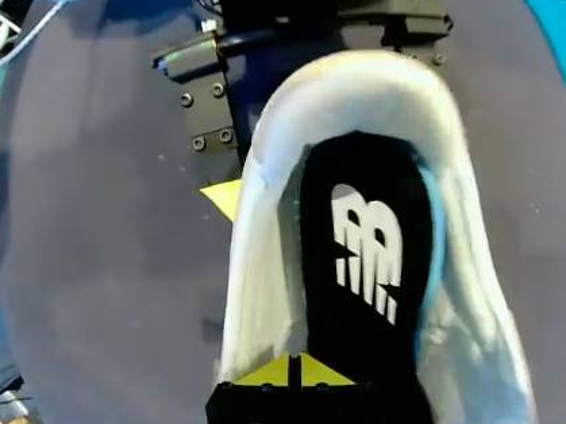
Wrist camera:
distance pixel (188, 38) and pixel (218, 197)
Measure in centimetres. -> 7.5 cm.
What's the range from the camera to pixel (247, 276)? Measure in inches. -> 3.8 in.
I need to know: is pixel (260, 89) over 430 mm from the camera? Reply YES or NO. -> NO.
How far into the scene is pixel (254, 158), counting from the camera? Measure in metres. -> 0.083 m.
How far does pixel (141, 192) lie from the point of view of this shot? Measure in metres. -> 0.179 m.
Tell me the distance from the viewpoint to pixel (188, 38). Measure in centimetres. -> 10.5 cm.
